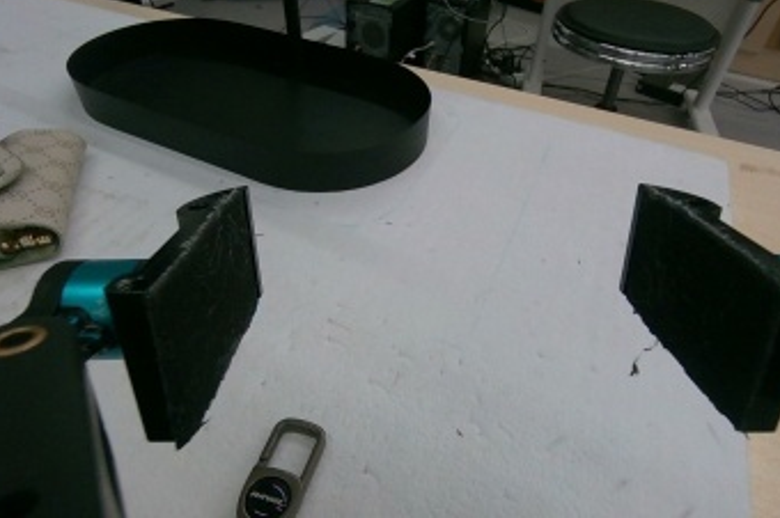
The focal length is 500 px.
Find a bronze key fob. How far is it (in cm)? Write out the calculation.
Pixel: (274, 489)
Opposite edges: (258, 463), (307, 484)
Size in pixels = √((307 − 258)² + (484 − 463)²) = 53 px
Actual size ≈ 2.0 cm
Depth = focal length × actual size ÷ size in pixels = 500 × 2.0 ÷ 53 = 18.9 cm
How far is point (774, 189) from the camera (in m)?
0.344
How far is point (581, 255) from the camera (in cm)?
28.3
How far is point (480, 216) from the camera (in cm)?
30.5
